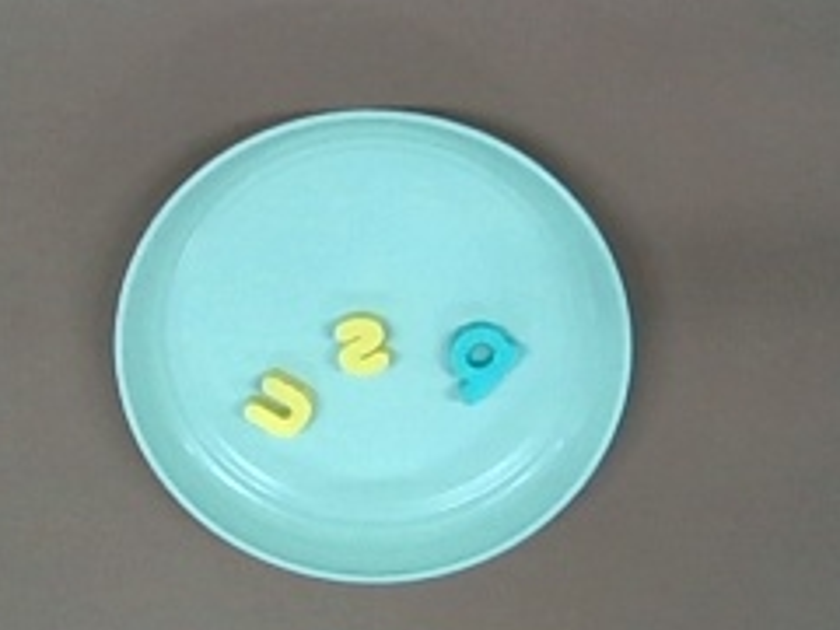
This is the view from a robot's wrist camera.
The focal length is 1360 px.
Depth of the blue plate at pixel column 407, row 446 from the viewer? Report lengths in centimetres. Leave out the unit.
55.3

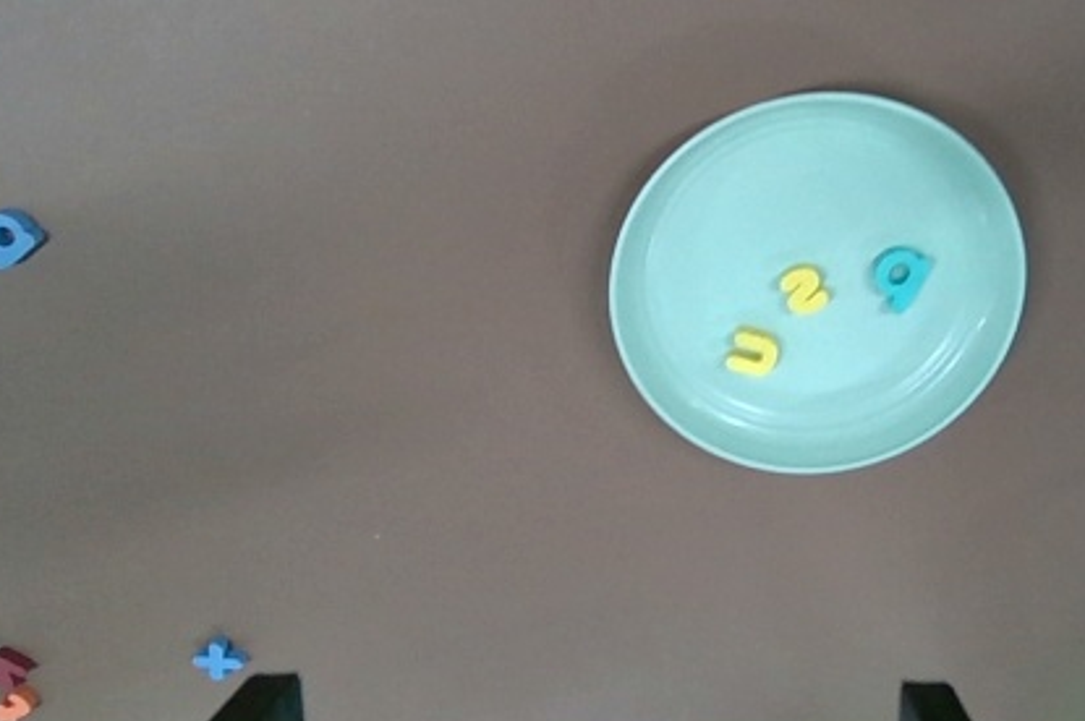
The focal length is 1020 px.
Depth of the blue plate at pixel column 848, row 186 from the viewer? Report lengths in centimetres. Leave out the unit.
47.9

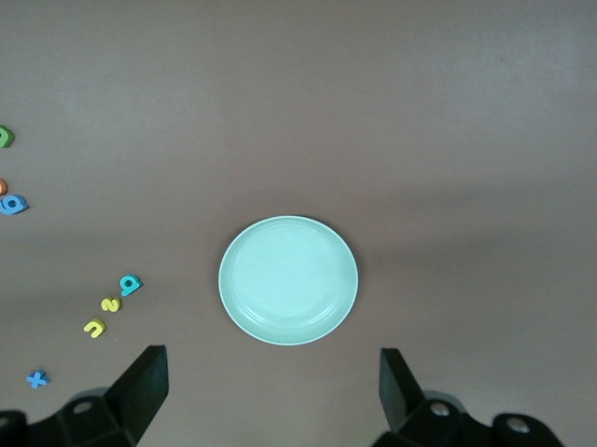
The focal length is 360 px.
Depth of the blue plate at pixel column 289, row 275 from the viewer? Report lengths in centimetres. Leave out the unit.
53.2

